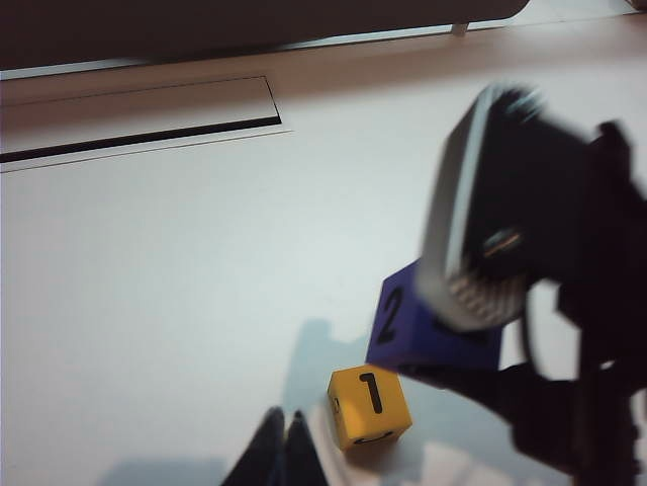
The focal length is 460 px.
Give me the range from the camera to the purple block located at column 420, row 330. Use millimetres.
Around 236 millimetres
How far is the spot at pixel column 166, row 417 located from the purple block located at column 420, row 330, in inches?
Around 10.0 inches
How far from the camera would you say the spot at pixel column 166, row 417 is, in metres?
Around 0.383 metres
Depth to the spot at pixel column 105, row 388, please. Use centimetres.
Around 39.1 centimetres
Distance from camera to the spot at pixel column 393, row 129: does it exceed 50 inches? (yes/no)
No
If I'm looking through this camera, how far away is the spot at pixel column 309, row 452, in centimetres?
Around 8.2 centimetres
